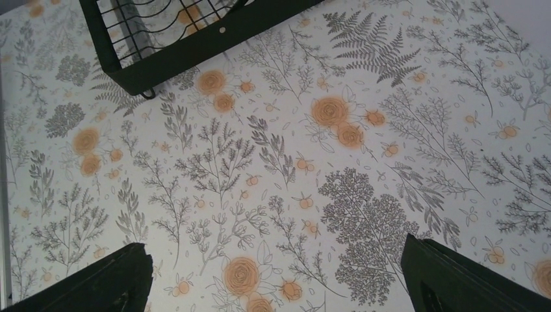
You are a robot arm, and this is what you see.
Q1. I'm trying to tell which is farther from the camera, the surface at [117, 290] or the surface at [305, 34].
Options: the surface at [117, 290] | the surface at [305, 34]
A1. the surface at [305, 34]

Q2. How far back from the lens is the surface at [480, 51]?
Options: 13.9 in | 3.0 in | 8.3 in | 5.0 in
A2. 13.9 in

Q3. At what distance from the camera does the surface at [444, 147] appear?
Options: 4.5 in | 20.9 in | 12.5 in | 7.5 in
A3. 12.5 in

Q4. Find the distance between the surface at [496, 284] and the camera.
Options: 1.5 in | 3.9 in | 2.4 in | 1.0 in
A4. 2.4 in

Q5. Tell me the distance between the surface at [117, 290] and the surface at [511, 212].
Options: 13.9 in | 9.7 in
A5. 13.9 in

Q6. How far does the camera sit from the surface at [322, 190]?
Options: 29.3 in | 19.2 in | 12.6 in | 8.3 in
A6. 12.6 in

